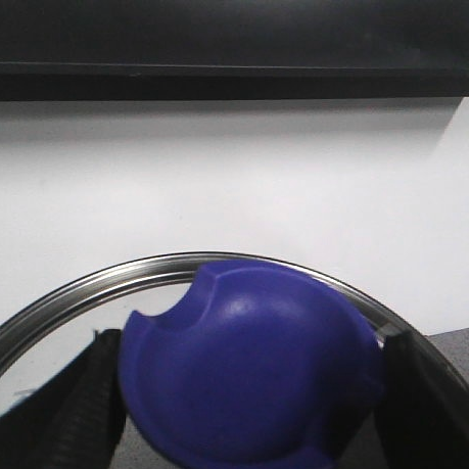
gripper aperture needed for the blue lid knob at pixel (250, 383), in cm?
4.9
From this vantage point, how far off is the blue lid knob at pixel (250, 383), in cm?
11.2
